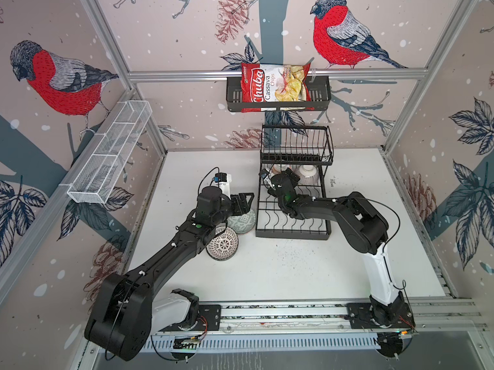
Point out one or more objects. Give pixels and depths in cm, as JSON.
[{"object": "red cassava chips bag", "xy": [259, 82], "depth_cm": 88.2}, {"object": "aluminium mounting rail", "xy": [463, 316], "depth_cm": 76.0}]
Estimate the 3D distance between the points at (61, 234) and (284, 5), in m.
0.990
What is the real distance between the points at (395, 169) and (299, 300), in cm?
81.6
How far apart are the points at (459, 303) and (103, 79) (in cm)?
145.5
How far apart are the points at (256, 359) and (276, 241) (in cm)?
36.1
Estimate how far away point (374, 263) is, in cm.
58.2
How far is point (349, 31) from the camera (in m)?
0.855
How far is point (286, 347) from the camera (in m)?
0.706
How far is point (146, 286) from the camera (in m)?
0.435
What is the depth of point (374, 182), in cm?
109.8
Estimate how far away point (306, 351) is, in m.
0.699
